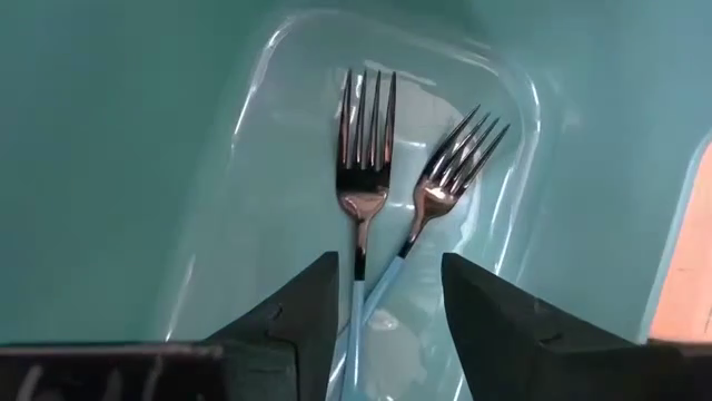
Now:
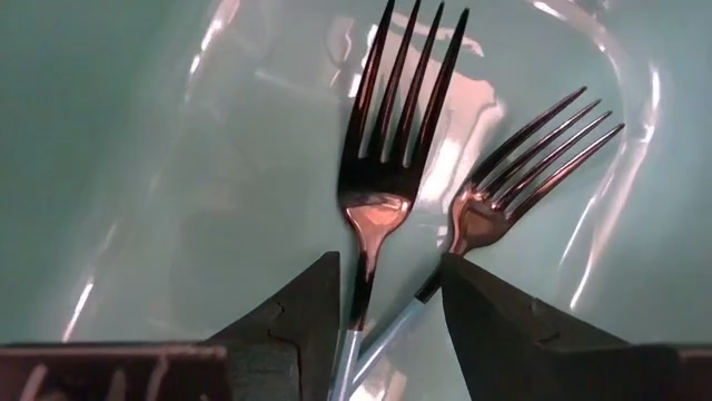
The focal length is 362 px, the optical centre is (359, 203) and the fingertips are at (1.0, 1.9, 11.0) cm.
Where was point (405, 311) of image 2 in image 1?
[391, 266]
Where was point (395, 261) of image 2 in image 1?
[380, 233]
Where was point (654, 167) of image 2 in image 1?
[546, 150]
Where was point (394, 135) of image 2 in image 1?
[367, 152]
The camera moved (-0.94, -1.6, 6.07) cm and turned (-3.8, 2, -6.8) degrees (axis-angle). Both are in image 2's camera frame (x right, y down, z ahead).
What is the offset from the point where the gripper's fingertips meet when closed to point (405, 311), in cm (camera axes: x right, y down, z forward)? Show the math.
In image 1: (391, 266)
Lens distortion: small
Without the rotation = (391, 266) rotated by (3.8, -2, 6.8) degrees = (372, 244)
Shift in y = 244 - 311 = -67 px
Pixels from centre = 244 - 203 = 41 px
Depth = (focal length * move down - pixels from centre * move ahead) / shift = (362 * (-1.6) - 41 * 6.07) / (-67) = (-579.2 - 248.87) / (-67) = -828.07 / (-67) = 12.4 cm
Right of the camera = (x - centre x) * depth / focal length = (405 - 359) * 12.4 / 362 = 1.6 cm
Down from the camera = (y - centre y) * depth / focal length = (311 - 203) * 12.4 / 362 = 3.7 cm
From the fingertips = (right, down, depth) - fingertips = (1.6, 3.7, 12.4) - (1.0, 1.9, 11.0) = (0.6, 1.8, 1.4) cm
Between the fingers? no
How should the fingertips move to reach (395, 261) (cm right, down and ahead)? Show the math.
In image 1: (380, 233)
Lens distortion: small
Without the rotation = (380, 233) rotated by (3.8, -2, 6.8) degrees = (365, 210)
Shift in y = 210 - 261 = -51 px
Pixels from centre = 210 - 203 = 7 px
Depth = (focal length * move down - pixels from centre * move ahead) / shift = (362 * (-1.6) - 7 * 6.07) / (-51) = (-579.2 - 42.49) / (-51) = -621.69 / (-51) = 12.2 cm
Right of the camera = (x - centre x) * depth / focal length = (395 - 359) * 12.2 / 362 = 1.2 cm
Down from the camera = (y - centre y) * depth / focal length = (261 - 203) * 12.2 / 362 = 2.0 cm
From the fingertips = (right, down, depth) - fingertips = (1.2, 2.0, 12.2) - (1.0, 1.9, 11.0) = (0.2, 0.1, 1.2) cm
Between the fingers? maybe
